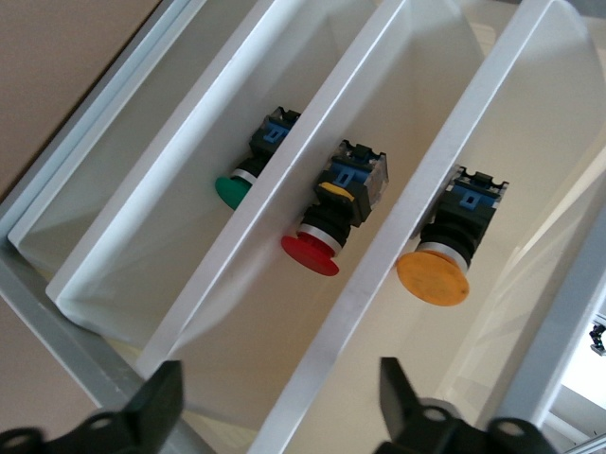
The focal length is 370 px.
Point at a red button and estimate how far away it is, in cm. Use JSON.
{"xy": [311, 255], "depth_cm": 21.0}
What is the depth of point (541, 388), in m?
0.117
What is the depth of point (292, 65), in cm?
25.2
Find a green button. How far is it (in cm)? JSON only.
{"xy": [230, 188], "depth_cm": 24.4}
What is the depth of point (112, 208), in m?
0.195
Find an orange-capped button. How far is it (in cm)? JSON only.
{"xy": [434, 274], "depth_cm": 18.8}
